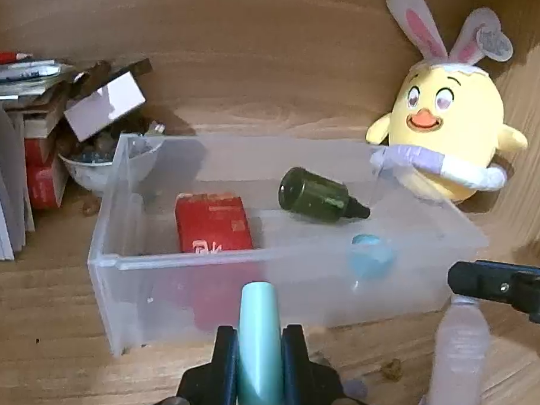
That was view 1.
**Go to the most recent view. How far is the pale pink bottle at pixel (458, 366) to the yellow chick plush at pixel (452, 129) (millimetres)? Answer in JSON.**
{"estimate_mm": 282}

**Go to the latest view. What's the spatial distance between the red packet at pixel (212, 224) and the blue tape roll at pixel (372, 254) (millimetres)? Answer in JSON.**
{"estimate_mm": 131}

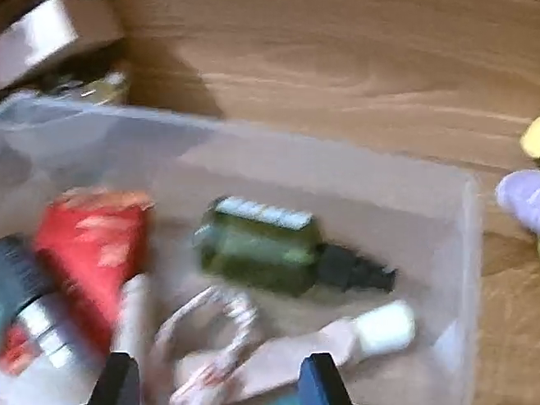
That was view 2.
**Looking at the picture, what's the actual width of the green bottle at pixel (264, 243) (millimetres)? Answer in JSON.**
{"estimate_mm": 40}

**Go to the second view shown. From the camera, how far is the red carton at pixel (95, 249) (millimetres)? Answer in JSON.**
{"estimate_mm": 252}

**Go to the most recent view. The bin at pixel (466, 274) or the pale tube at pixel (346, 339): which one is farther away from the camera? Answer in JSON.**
{"estimate": "pale tube"}

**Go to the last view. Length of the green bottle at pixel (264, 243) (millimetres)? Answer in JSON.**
{"estimate_mm": 97}

